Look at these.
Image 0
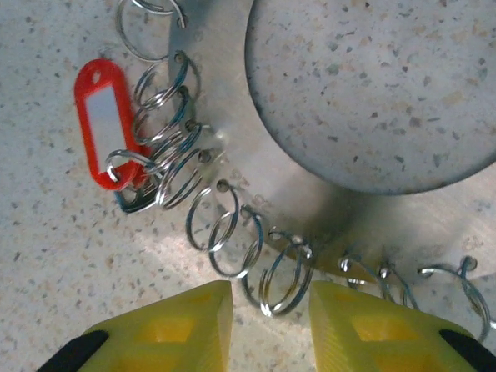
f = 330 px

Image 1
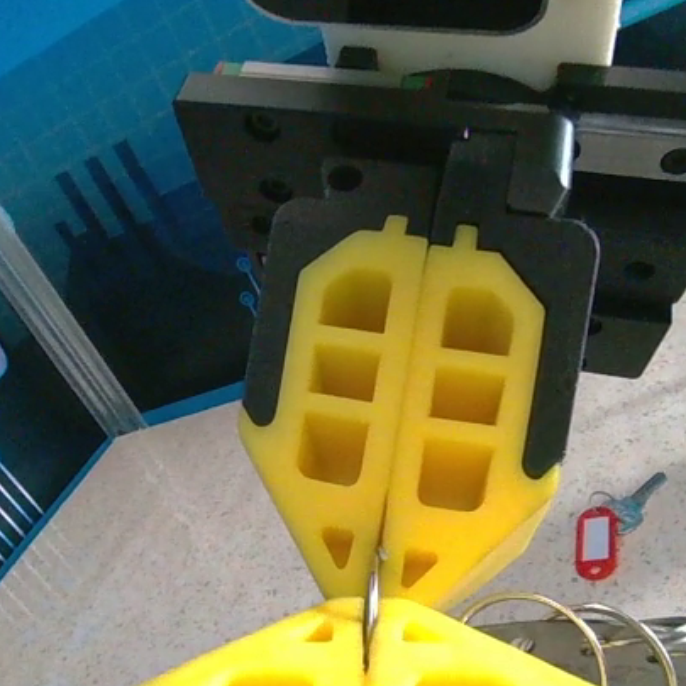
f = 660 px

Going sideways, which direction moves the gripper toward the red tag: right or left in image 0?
left
